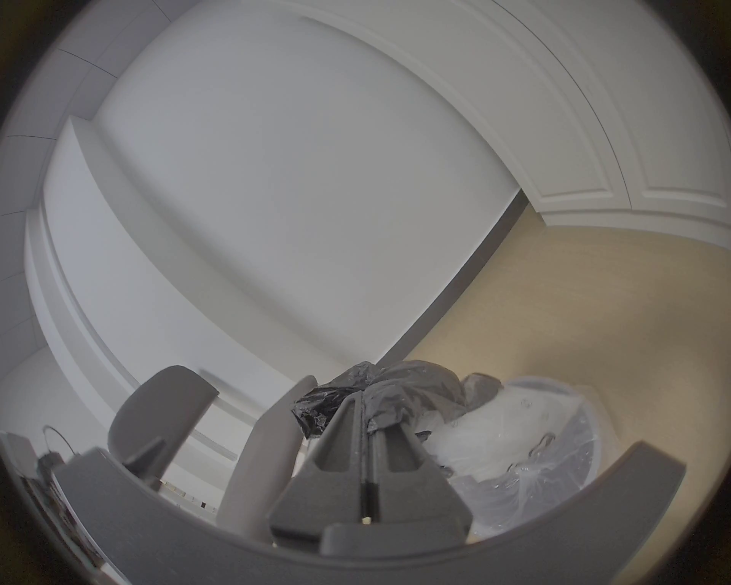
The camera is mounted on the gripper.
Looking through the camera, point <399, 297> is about 33 inches away.
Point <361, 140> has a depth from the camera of 26 inches.
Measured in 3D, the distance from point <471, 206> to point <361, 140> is 22 inches.
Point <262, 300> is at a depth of 31 inches.
